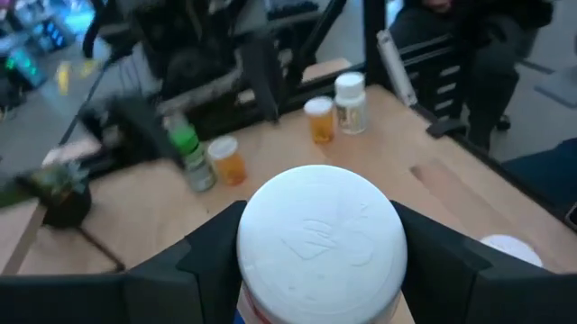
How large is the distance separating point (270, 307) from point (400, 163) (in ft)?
1.303

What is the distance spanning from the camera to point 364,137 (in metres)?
0.492

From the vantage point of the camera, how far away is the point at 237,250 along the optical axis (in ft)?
0.272

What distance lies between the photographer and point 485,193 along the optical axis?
0.360m

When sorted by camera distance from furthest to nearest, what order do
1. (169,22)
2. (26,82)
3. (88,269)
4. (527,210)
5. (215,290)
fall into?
1. (26,82)
2. (88,269)
3. (527,210)
4. (169,22)
5. (215,290)

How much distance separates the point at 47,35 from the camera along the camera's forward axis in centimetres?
380.5

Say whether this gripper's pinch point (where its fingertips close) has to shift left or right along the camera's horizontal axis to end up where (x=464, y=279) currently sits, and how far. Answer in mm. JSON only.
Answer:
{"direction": "right", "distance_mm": 27}

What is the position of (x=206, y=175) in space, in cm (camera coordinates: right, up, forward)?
(-13.1, -1.6, 45.6)

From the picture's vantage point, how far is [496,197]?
0.353 metres

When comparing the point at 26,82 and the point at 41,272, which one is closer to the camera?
the point at 41,272

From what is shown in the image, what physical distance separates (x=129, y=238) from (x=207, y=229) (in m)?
0.413

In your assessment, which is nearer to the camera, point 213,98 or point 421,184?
point 213,98

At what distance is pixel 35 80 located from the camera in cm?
355.5

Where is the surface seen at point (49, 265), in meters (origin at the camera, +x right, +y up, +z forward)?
(-0.349, -0.145, 0.417)

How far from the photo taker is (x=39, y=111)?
10.058ft

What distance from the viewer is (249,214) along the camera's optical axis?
0.281 feet

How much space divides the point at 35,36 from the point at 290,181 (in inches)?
202.36

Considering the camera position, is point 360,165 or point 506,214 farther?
point 360,165

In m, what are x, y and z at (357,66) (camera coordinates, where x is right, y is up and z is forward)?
(0.142, 0.212, 0.623)

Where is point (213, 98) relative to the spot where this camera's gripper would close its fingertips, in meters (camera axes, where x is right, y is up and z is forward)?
(-0.079, 0.078, 0.150)

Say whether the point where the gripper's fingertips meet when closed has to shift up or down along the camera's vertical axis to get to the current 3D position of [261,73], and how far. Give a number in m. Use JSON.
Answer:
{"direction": "up", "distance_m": 0.091}

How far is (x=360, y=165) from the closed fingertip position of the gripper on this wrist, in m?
0.348

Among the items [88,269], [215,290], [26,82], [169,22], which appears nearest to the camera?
[215,290]

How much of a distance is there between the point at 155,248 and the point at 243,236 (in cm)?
37.6

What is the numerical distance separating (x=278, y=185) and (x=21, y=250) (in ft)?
0.931

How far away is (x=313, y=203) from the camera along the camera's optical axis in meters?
0.087

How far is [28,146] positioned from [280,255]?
10.972 feet
